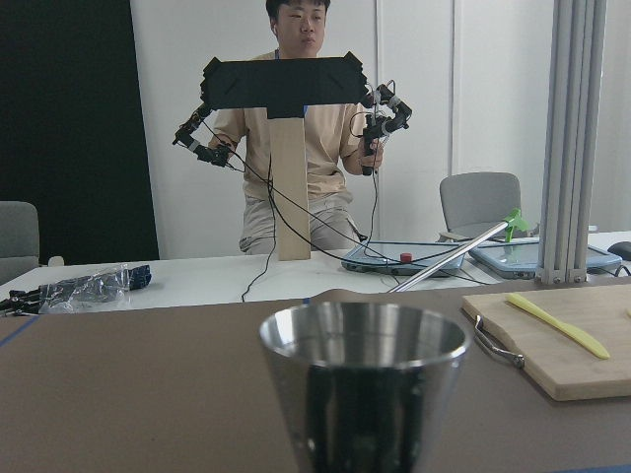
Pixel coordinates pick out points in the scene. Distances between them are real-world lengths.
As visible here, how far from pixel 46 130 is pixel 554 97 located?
93.98 inches

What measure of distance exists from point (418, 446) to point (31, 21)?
8.806 feet

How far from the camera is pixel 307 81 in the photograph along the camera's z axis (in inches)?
47.58

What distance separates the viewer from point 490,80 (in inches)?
101.30

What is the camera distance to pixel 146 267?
113.7cm

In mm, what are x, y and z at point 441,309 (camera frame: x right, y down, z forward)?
(173, 98, 635)

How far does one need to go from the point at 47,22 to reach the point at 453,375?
8.679 ft

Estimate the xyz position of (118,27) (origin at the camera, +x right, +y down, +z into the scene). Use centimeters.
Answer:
(-97.1, -104.5, 225.2)

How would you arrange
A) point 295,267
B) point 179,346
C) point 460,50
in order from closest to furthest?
point 179,346
point 295,267
point 460,50

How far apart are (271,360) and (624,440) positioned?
1.009ft

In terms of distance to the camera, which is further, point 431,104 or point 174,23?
point 431,104

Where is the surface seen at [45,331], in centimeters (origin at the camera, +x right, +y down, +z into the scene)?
(-36.8, 12.6, 62.3)

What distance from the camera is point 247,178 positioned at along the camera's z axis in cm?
173.0

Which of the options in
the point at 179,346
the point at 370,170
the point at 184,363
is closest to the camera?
the point at 184,363

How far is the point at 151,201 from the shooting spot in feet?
7.995

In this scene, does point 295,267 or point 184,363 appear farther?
point 295,267

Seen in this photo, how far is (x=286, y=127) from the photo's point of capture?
1.242m

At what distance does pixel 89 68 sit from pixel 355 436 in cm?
253.2

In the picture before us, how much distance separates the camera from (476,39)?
8.262 ft

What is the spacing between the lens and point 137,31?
7.601ft

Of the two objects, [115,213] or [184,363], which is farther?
[115,213]

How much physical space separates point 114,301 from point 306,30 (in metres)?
1.026

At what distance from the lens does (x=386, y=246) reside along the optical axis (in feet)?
4.242
